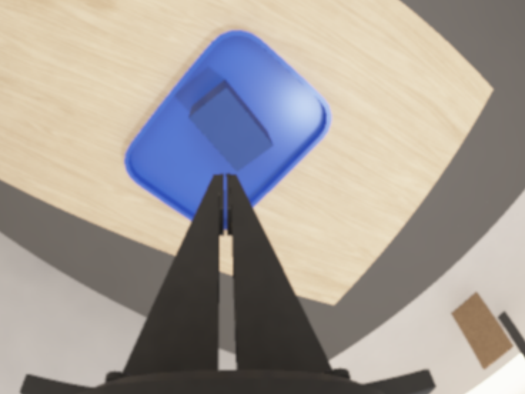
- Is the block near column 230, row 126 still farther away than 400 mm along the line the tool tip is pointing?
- No.
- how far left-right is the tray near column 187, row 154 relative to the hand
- 43 mm left, more or less.
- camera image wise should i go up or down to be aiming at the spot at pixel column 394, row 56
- Go up.
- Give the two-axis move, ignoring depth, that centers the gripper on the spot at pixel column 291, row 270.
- Translate 101 mm right and 284 mm down.
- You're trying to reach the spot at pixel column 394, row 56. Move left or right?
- Right, as far as I can tell.
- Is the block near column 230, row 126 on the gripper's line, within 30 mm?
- No.
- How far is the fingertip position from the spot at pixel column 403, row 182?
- 365 mm.
